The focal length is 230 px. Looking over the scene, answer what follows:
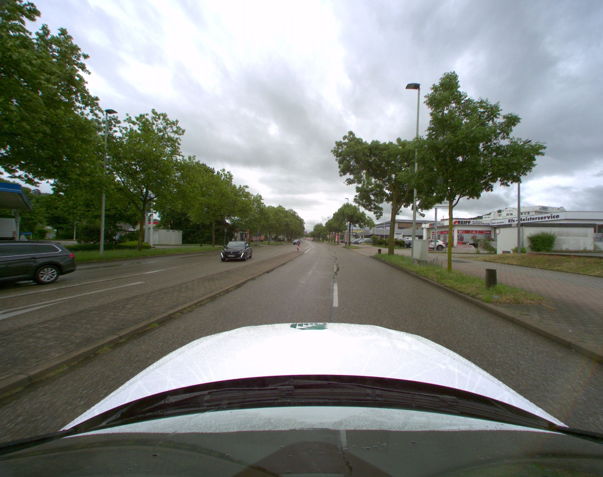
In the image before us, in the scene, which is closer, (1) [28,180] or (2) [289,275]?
(2) [289,275]

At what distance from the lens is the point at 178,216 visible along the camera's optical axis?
4223cm

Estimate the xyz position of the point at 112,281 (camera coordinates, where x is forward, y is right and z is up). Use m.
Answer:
(7.93, -6.80, -1.54)

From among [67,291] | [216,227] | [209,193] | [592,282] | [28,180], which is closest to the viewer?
[67,291]

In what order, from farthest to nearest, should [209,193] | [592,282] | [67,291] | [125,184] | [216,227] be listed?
[216,227] → [209,193] → [125,184] → [592,282] → [67,291]

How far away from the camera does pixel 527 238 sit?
1769 centimetres

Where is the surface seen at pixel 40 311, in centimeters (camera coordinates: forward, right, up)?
(466, -547, -151)

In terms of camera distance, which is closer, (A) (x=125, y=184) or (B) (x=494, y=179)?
(B) (x=494, y=179)

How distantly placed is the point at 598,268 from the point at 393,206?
32.2 ft

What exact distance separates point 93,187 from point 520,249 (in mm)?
28627

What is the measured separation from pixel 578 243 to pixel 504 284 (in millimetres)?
18393

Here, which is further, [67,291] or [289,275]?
[289,275]

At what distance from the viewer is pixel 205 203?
2927cm

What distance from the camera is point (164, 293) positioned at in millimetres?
5799

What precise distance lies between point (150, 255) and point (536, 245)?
3058 cm

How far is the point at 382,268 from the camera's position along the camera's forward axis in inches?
466

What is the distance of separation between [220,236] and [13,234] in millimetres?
27389

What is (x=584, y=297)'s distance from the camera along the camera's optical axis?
549 cm

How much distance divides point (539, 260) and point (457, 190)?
872cm

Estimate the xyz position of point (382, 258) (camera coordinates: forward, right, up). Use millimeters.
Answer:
(16323, 5547, -1514)

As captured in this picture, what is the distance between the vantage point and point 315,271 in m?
10.6

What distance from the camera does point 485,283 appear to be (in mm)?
6059

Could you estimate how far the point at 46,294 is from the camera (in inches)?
238
